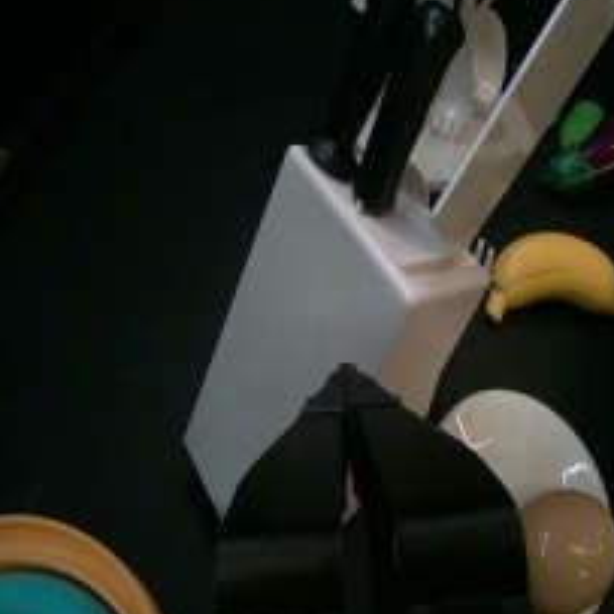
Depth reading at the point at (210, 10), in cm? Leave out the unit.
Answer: 44.6
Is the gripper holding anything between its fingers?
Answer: No, the gripper's fingers appear closed together with nothing visible between them.
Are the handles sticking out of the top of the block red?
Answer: No, the handles sticking out of the block are black.
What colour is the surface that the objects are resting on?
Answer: The surface is black.
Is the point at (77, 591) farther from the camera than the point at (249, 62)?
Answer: No.
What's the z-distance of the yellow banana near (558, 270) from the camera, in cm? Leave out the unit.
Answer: 28.8
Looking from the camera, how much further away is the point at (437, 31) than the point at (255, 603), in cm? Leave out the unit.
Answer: 7.1
